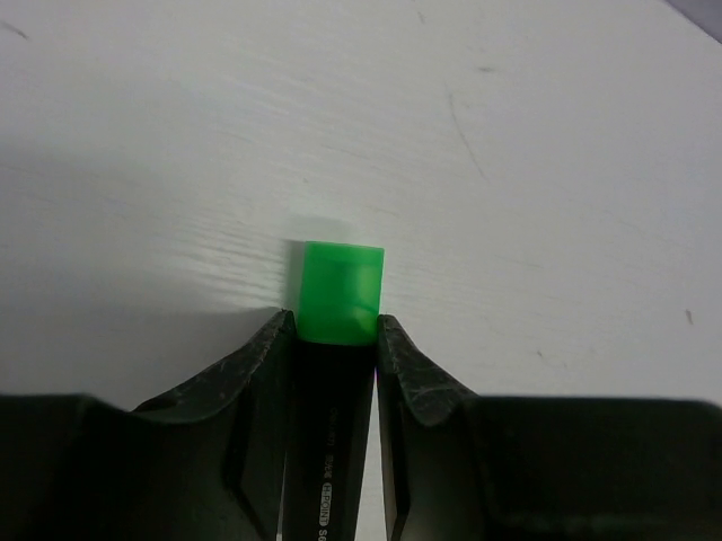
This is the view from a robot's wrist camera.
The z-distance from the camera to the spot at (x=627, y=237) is 0.237 m.
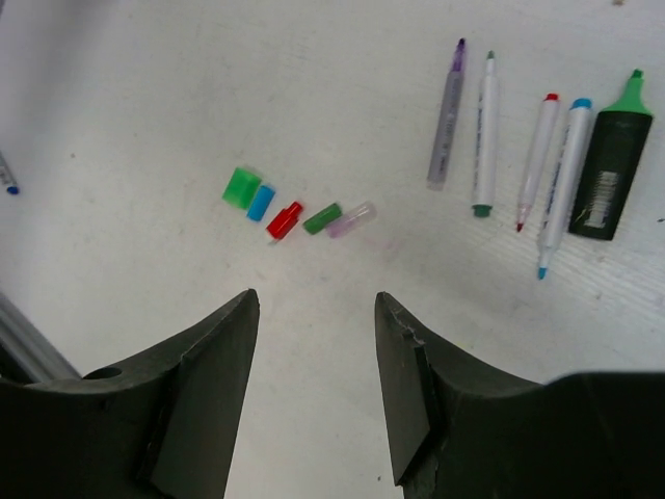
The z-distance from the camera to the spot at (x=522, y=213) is 0.259 m.
